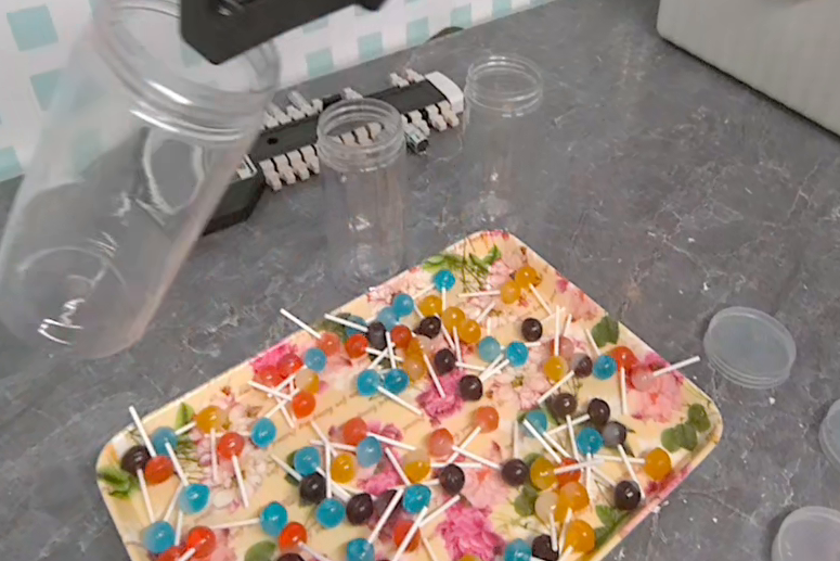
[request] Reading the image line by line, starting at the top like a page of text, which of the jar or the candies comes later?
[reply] the candies
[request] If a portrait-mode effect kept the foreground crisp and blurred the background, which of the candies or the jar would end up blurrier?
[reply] the candies
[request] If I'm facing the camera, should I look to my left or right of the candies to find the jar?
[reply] right
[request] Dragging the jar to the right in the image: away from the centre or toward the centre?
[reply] toward the centre
